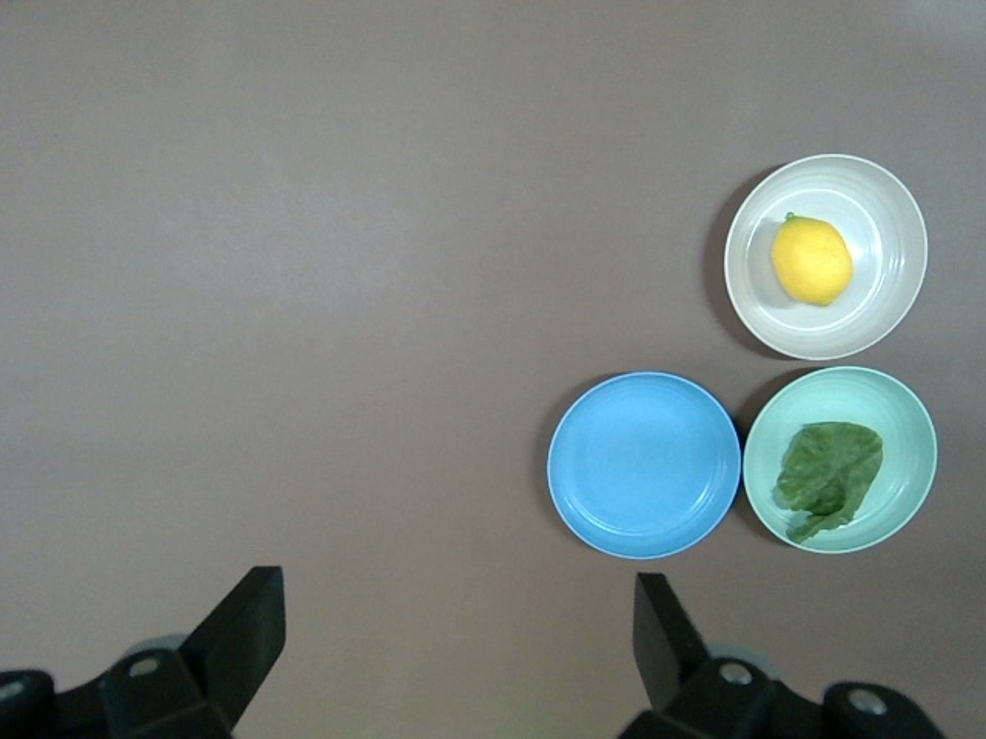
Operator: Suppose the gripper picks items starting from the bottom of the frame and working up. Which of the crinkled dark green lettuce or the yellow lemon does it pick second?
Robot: the yellow lemon
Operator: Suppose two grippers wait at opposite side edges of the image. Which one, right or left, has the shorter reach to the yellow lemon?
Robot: right
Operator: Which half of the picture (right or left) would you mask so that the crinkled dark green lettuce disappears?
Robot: right
